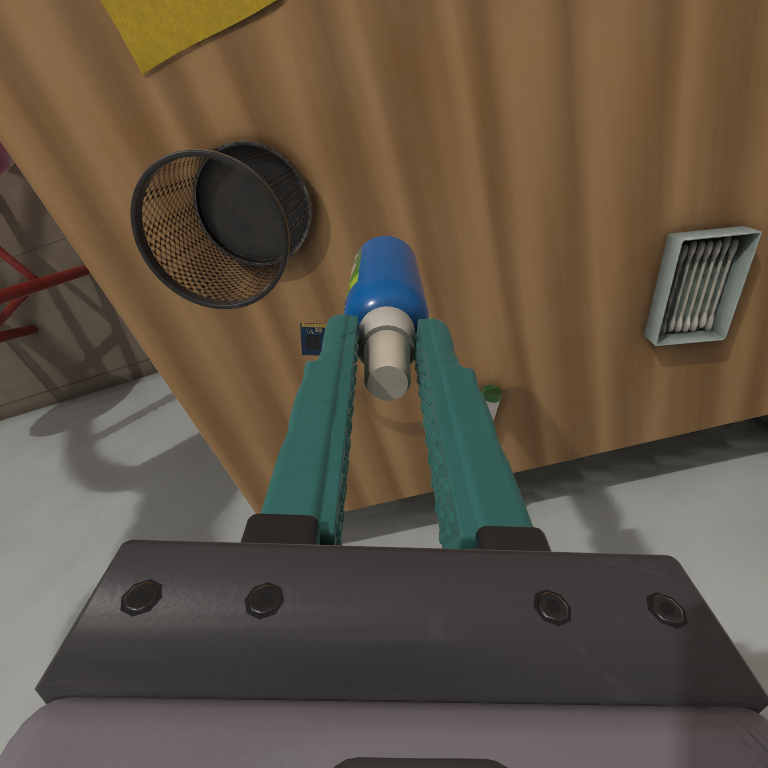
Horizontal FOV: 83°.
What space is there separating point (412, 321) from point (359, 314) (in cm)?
2.1

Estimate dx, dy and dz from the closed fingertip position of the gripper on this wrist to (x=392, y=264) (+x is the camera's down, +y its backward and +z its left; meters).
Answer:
(-0.035, -0.024, -0.003)

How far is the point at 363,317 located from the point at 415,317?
2.0 cm

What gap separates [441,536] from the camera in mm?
94

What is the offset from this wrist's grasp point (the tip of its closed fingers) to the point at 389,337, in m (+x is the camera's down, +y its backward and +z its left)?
(0.002, 0.016, -0.001)

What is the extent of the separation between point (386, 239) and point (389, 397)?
4.64 inches

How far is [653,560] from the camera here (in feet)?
0.207

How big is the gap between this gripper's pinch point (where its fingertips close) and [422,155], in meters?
0.192

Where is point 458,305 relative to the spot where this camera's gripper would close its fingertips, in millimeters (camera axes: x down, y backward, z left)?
(-46, -187, -60)

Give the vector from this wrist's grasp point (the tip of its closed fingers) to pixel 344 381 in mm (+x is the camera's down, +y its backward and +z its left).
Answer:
(17, 46, 12)

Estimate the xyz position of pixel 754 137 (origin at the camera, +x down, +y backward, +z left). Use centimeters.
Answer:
(-16.6, -29.3, -25.0)

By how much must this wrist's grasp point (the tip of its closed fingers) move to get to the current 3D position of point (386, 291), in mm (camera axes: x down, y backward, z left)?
(-18, -1, 0)

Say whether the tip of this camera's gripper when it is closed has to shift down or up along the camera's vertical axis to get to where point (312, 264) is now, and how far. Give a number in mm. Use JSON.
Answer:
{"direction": "up", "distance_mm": 75}

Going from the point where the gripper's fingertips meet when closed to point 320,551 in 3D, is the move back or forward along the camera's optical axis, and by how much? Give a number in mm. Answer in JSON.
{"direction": "back", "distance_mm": 106}

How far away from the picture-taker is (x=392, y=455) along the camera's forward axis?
0.438 meters

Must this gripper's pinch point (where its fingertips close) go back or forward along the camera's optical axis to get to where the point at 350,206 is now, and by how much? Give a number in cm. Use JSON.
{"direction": "forward", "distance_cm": 14.7}

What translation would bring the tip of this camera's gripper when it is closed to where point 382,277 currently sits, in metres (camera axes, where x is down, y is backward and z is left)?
(-0.025, -0.008, 0.002)

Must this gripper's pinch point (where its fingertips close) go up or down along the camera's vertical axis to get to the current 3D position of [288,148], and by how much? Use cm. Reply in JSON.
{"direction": "up", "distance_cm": 14.2}

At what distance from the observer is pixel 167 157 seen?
210 millimetres

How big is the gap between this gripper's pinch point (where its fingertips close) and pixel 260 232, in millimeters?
202
